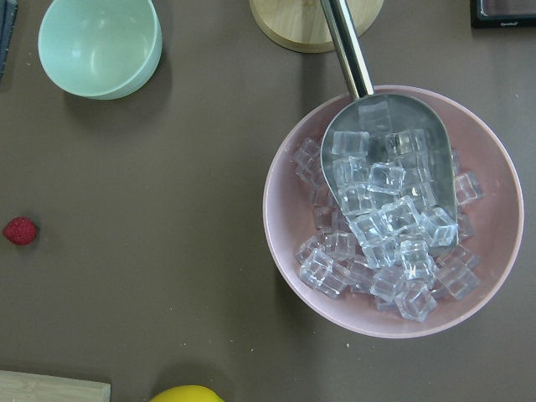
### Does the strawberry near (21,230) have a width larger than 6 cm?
no

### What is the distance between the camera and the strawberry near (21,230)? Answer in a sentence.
The depth of the strawberry near (21,230) is 42.8 cm.

